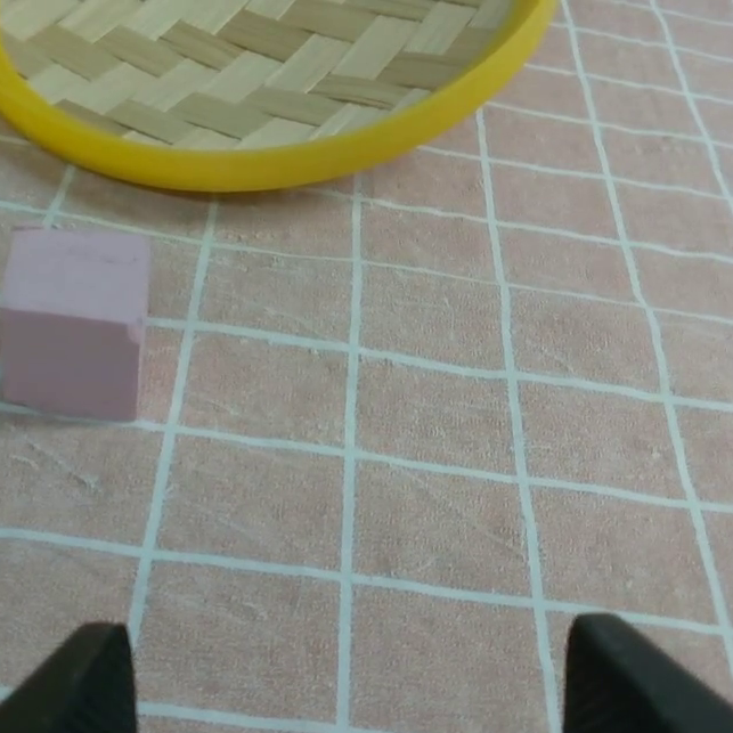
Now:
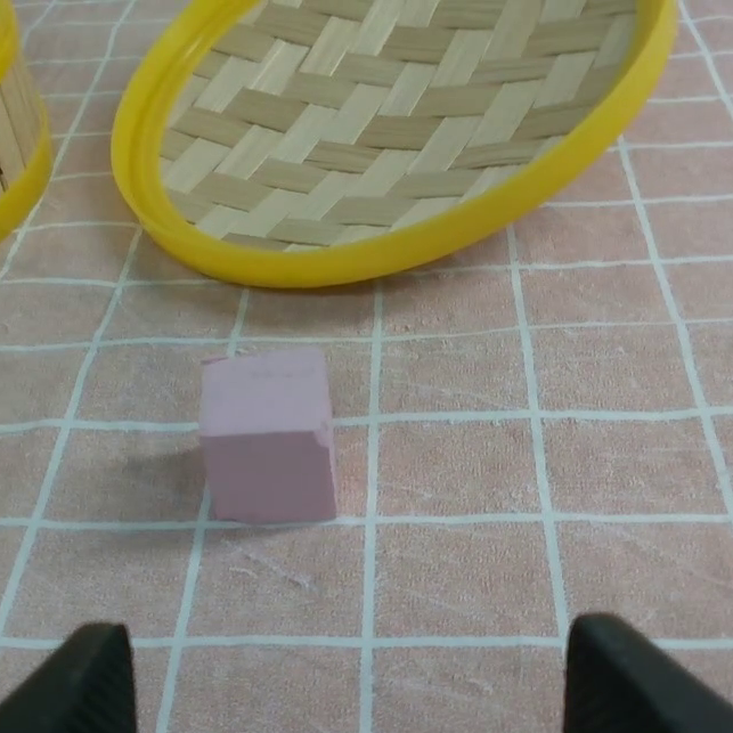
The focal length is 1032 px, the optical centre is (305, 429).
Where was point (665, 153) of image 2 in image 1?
[518, 116]
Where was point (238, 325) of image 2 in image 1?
[59, 198]
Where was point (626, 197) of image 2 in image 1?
[474, 152]
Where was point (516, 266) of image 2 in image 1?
[359, 197]
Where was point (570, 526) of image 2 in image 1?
[369, 465]
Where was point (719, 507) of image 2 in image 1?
[510, 469]
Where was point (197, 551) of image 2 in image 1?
out of view
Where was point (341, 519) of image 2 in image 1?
[140, 422]
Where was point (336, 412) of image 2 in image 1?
[153, 310]
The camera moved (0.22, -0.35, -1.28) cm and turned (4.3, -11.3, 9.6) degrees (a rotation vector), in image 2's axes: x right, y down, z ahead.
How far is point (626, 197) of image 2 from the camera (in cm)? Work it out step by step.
In image 1: (474, 152)
Lens distortion: small
Without the rotation = (474, 152) rotated by (-4.3, 11.3, -9.6) degrees = (642, 180)
Parallax in y = 180 - 197 = -17 px
Pixels from centre = 180 - 429 = -249 px
Depth = (focal length * move down - pixels from centre * move ahead) / parallax = (1032 * (-0.35) - (-249) * (-1.28)) / (-17) = (-361.2 - 318.72) / (-17) = -679.92 / (-17) = 40.0 cm
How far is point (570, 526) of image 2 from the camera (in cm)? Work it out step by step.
In image 1: (369, 465)
Lens distortion: small
Without the rotation = (369, 465) rotated by (-4.3, 11.3, -9.6) degrees = (591, 516)
Parallax in x = 591 - 570 = 21 px
Pixels from centre = 591 - 305 = 286 px
Depth = (focal length * move right - pixels from centre * move ahead) / parallax = (1032 * 0.22 - 286 * (-1.28)) / 21 = (227.04 - (-366.08)) / 21 = 593.12 / 21 = 28.2 cm
